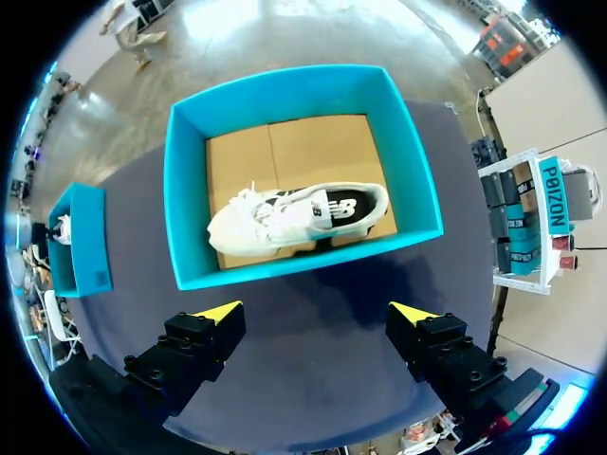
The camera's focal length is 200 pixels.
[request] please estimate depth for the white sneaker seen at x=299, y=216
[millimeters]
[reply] About 263 millimeters.
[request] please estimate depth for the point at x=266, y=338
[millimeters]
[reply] About 355 millimeters.
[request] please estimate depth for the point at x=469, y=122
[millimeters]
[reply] About 1283 millimeters.
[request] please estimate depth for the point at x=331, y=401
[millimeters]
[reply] About 357 millimeters.
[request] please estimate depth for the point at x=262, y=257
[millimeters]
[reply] About 353 millimeters.
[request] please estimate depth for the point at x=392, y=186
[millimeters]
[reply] About 356 millimeters.
